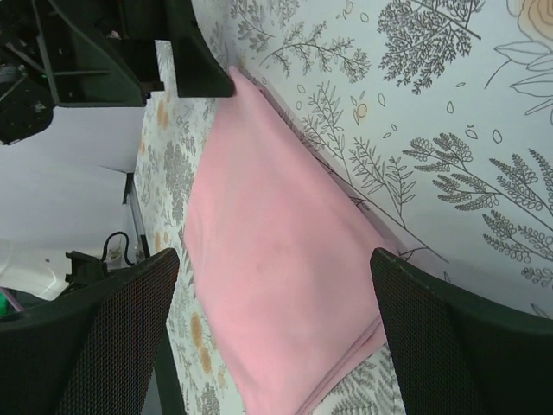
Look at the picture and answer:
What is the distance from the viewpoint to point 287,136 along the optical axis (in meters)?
0.230

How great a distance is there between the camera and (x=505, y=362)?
0.201 ft

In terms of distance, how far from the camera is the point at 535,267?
0.120m

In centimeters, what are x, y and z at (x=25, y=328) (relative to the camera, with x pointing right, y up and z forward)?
(-4.7, -2.2, 6.3)

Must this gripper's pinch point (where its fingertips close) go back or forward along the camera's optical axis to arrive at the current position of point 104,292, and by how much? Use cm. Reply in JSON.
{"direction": "back", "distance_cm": 5.5}

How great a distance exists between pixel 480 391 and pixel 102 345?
0.289 ft

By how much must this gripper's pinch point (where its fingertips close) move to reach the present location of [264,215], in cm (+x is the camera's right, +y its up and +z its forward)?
(-0.7, 1.6, 9.5)

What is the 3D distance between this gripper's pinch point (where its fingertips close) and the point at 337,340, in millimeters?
69

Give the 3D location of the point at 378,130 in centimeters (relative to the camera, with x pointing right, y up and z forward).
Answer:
(5.4, 4.3, 18.0)

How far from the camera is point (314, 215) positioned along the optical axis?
20.1 cm

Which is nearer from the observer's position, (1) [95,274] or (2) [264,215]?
(2) [264,215]

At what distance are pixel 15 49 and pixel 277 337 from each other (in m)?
0.331

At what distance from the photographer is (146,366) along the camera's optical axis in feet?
0.372

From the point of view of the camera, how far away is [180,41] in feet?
0.999

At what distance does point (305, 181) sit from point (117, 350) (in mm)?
142

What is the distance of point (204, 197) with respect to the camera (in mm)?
338

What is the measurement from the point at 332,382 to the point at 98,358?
0.510 ft

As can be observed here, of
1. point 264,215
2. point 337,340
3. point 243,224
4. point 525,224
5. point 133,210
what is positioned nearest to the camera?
point 525,224

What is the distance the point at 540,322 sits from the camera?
0.233 ft

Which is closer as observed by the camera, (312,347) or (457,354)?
(457,354)

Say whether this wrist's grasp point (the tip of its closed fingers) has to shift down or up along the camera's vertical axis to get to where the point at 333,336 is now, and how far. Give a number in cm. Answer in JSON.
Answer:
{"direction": "down", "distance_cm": 4.9}

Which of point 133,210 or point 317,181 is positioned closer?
point 317,181

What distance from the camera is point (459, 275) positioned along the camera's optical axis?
0.143 meters

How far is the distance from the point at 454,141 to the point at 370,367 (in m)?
0.123

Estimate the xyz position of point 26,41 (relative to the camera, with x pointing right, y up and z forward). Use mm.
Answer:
(-221, 150, 297)

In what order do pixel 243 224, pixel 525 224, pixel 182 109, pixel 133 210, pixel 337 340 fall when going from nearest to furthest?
pixel 525 224 < pixel 337 340 < pixel 243 224 < pixel 182 109 < pixel 133 210
